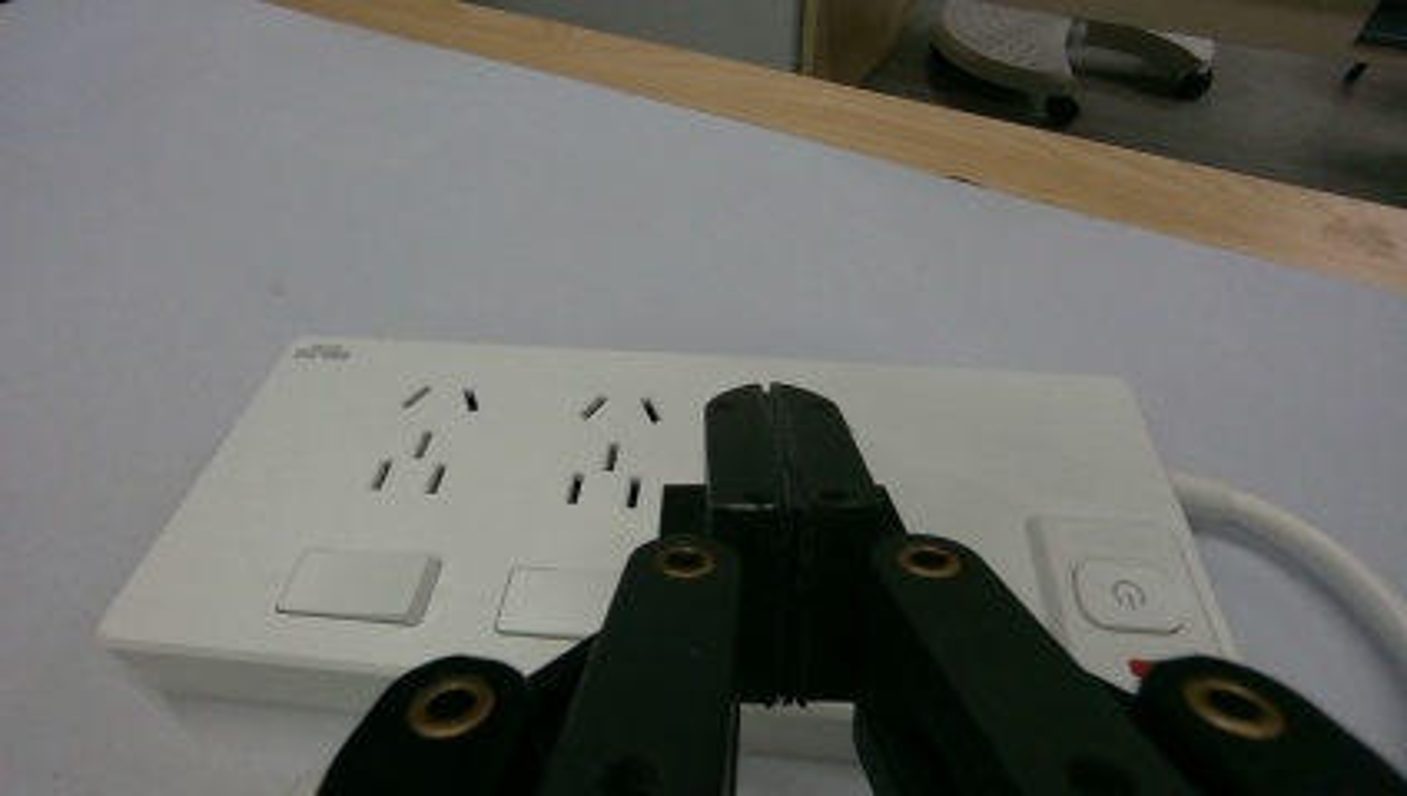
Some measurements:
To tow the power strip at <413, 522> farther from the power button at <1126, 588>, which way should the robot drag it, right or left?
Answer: left
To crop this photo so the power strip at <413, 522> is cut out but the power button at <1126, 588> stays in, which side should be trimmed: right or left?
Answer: left
